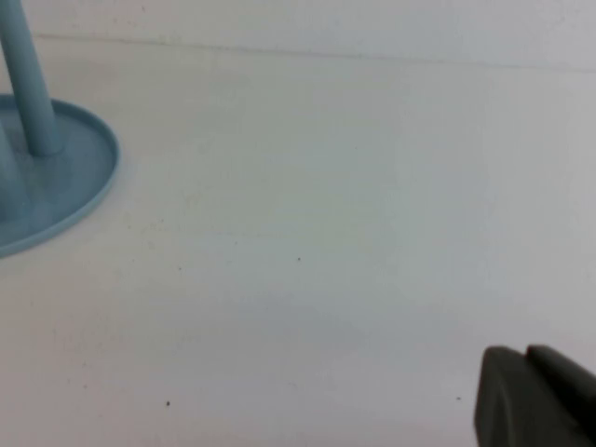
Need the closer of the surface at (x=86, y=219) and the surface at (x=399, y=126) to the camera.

The surface at (x=86, y=219) is nearer.

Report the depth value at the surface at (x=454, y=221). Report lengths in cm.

It's roughly 38.9 cm from the lens.

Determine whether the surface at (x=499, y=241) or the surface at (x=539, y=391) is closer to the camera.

Looks like the surface at (x=539, y=391).

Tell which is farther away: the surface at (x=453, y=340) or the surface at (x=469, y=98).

The surface at (x=469, y=98) lies farther out.

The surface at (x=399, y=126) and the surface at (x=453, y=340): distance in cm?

22.5 cm or so.

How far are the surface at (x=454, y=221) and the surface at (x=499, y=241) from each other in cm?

It's about 3.2 cm.

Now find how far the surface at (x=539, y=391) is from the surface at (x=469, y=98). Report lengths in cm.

Straight line: 47.1 cm.

